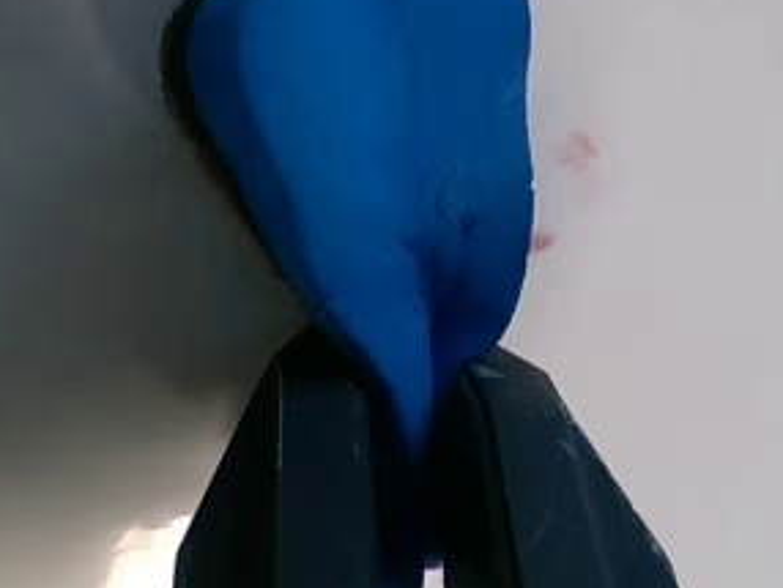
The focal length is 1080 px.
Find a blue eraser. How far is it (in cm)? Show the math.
Pixel: (354, 72)
Endpoints: (269, 249), (525, 101)
Span in the image = √((525 − 269)² + (249 − 101)²) = 296 px
Real span ≈ 3.0 cm
Distance = focal length × real span / span in the image = 1080 × 3.0 / 296 = 10.9 cm
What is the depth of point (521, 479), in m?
0.094
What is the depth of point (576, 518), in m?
0.090
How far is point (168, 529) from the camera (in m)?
0.129
